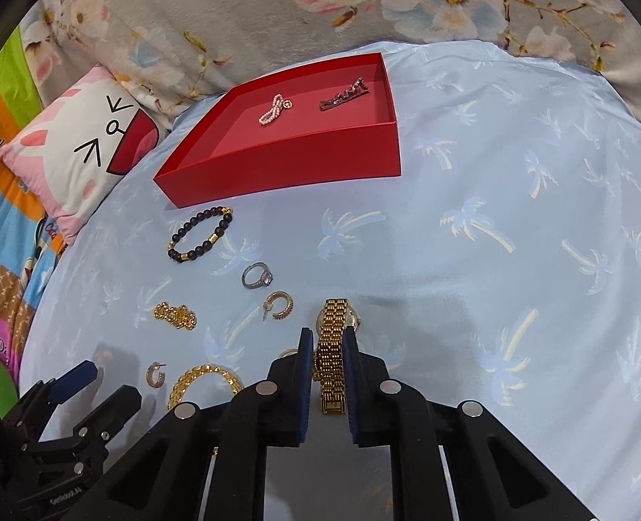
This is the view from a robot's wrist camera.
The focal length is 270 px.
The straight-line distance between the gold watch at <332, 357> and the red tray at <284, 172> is 15.5 centimeters.
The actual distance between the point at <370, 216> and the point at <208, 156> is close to 25.3 centimeters.
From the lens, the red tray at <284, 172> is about 21.4 centimeters away.
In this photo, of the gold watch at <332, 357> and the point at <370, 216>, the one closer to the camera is the gold watch at <332, 357>.
